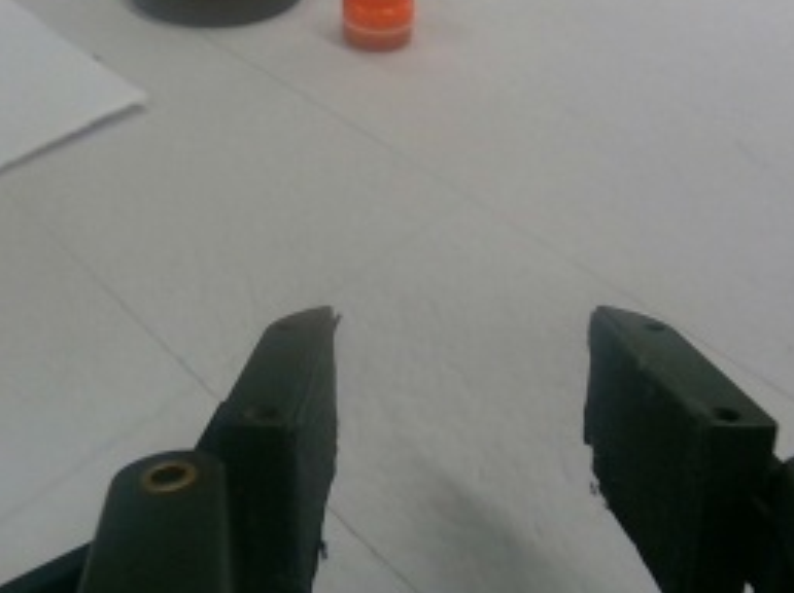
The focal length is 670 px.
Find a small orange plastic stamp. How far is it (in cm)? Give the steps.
Position in the image: (375, 4)
Endpoints: (344, 3), (412, 3)
Size in pixels = 412 − 344 = 68 px
Real size ≈ 2.4 cm
Depth = focal length × real size / size in pixels = 670 × 2.4 / 68 = 23.6 cm
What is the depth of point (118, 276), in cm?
16.6
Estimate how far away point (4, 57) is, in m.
0.226
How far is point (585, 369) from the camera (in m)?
0.156
